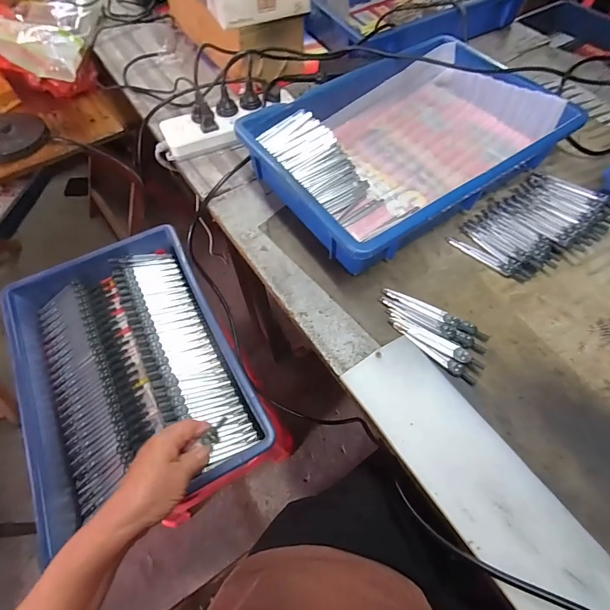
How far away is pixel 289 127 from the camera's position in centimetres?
50.2

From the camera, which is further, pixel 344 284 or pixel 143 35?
pixel 143 35

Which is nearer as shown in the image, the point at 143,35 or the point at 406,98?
the point at 406,98

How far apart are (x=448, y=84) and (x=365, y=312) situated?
0.464m

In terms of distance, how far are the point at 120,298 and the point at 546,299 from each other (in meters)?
0.645

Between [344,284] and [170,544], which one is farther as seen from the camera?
[170,544]

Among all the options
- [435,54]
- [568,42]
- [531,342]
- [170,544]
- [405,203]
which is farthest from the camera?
[568,42]

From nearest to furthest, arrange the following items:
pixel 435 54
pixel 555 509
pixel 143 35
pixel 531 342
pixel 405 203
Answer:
pixel 555 509 → pixel 531 342 → pixel 405 203 → pixel 435 54 → pixel 143 35

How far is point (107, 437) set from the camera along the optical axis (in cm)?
49.1

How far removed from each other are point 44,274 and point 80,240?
98.2cm

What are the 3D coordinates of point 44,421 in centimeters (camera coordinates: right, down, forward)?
(-35.6, 15.9, 48.1)

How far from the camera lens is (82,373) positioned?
545mm

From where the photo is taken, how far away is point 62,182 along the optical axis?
4.487ft

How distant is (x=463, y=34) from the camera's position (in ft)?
1.993

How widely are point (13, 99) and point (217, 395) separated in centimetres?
80.2

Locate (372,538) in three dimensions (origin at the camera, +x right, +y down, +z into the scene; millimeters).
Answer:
(74, 253, 382)

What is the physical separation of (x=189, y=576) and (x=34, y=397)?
60.8 cm

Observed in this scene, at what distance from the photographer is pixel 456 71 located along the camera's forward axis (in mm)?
589

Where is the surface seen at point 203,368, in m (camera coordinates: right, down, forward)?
(-0.160, 0.099, 0.555)

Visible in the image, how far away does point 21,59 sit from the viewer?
668 millimetres

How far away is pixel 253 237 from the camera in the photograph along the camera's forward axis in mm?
489

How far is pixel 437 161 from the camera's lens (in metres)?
0.545

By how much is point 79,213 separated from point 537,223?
156.8 centimetres
